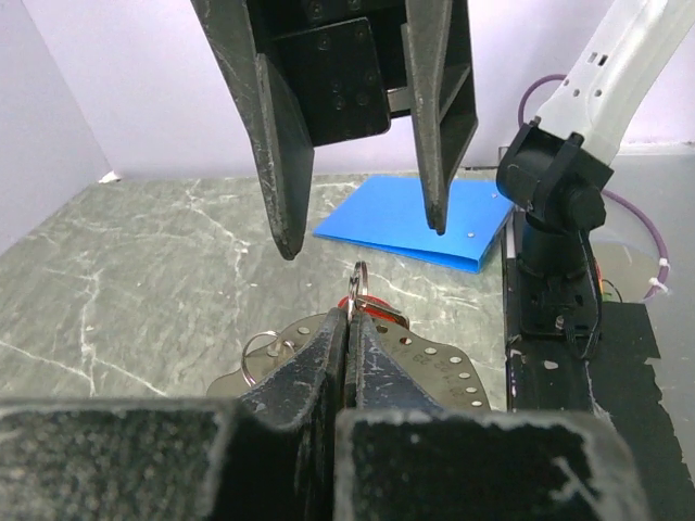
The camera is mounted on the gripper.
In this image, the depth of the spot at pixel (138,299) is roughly 57 cm.
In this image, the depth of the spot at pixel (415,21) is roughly 15 cm.
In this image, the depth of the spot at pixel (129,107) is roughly 82 cm.
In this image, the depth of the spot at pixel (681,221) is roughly 51 cm.
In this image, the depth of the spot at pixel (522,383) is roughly 38 cm.
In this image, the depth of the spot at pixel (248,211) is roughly 69 cm.
